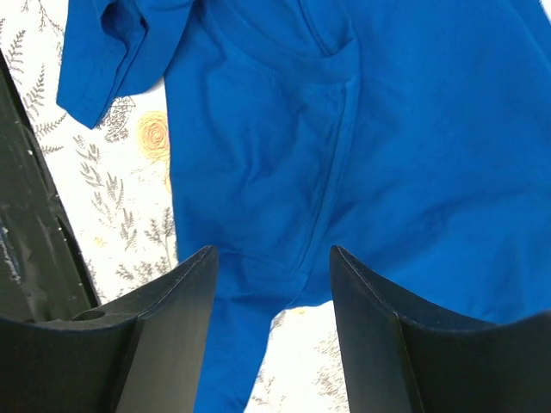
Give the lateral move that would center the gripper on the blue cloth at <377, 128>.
0.067 m right.
